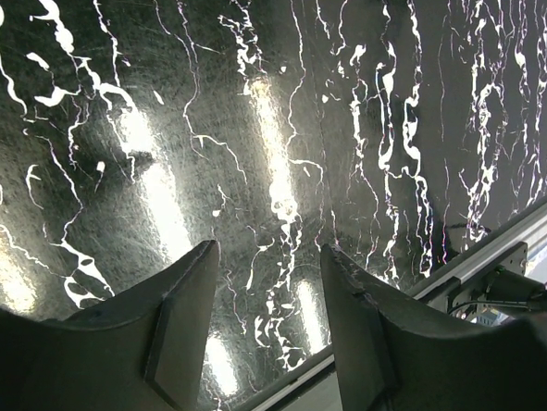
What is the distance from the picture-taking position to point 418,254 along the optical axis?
444 millimetres

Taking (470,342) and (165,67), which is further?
(165,67)

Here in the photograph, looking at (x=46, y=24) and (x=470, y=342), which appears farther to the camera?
(x=46, y=24)

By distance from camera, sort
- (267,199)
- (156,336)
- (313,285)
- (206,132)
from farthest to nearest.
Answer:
(313,285) → (267,199) → (206,132) → (156,336)

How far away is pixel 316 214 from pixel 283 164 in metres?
0.063

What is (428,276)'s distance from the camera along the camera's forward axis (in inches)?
18.47

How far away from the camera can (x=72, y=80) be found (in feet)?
0.702

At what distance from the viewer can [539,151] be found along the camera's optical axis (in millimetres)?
549

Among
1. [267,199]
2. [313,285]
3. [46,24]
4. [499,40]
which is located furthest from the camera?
[499,40]

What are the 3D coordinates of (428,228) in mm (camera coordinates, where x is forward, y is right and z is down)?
(442, 190, 28)

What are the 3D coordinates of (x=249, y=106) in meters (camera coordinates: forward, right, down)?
(0.279, -0.019, -0.076)

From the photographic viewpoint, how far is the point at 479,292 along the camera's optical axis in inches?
20.95

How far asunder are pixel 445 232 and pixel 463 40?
230 mm

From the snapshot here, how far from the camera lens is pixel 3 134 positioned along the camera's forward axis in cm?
20.3

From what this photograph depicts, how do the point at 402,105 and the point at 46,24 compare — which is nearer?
the point at 46,24

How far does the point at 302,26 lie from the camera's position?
11.24 inches

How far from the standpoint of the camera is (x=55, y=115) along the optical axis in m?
0.214

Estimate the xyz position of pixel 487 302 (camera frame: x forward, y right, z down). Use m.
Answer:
(0.526, 0.314, 0.142)

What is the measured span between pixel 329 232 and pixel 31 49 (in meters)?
0.272

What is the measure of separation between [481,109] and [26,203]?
1.576 ft

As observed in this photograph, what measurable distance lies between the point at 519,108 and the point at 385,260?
297 millimetres

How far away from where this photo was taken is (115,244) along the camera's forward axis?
0.250 metres

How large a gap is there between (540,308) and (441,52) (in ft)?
1.153
